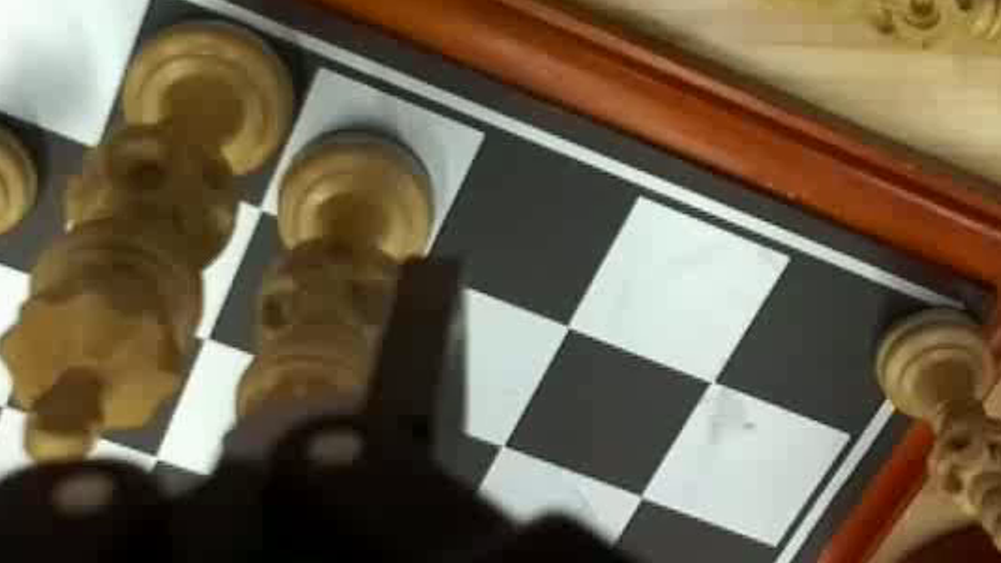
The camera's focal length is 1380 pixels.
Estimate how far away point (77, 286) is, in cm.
21.2
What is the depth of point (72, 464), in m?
0.105
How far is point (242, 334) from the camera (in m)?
0.334
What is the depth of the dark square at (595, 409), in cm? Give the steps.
Physical size ≈ 3.7 cm
Edges: (538, 387), (672, 440)
Size in pixels = √((672 - 538)² + (440 - 387)²) = 144 px
Depth = focal length · physical size / size in pixels = 1380 · 3.7 / 144 = 35.5 cm
